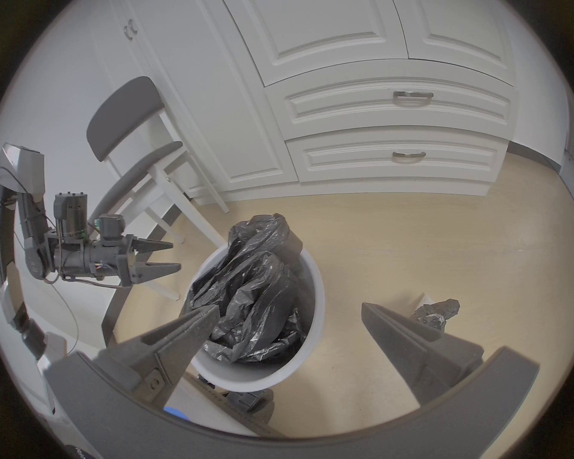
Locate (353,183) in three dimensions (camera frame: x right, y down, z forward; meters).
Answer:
(0.254, -0.175, 0.549)

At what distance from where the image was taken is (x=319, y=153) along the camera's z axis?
0.489 m

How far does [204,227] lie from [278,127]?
1.292 ft

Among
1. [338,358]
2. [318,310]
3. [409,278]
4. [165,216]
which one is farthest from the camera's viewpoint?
[165,216]

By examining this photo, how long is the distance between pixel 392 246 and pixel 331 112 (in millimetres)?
425

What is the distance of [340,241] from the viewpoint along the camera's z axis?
475 mm

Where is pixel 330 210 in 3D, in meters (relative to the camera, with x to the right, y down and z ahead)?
(0.166, -0.075, 0.574)

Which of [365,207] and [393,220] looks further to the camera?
[365,207]

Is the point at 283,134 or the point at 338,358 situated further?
the point at 283,134

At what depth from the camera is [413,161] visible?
38.7 cm

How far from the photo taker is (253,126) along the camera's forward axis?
470 millimetres

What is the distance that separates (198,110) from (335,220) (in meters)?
0.665

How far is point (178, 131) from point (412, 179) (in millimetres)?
984

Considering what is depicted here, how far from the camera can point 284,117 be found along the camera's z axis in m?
0.413

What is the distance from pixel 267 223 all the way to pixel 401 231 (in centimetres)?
45.2

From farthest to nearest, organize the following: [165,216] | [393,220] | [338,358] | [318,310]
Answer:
[165,216], [393,220], [338,358], [318,310]

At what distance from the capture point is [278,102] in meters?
0.379

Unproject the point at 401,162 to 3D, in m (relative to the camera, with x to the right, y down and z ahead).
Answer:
(0.376, -0.219, 0.408)

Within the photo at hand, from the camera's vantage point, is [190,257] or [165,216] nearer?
[190,257]

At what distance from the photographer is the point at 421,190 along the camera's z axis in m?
0.459

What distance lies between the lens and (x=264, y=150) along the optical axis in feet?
1.767

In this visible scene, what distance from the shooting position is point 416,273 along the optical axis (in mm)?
326

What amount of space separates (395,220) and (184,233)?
3.543ft
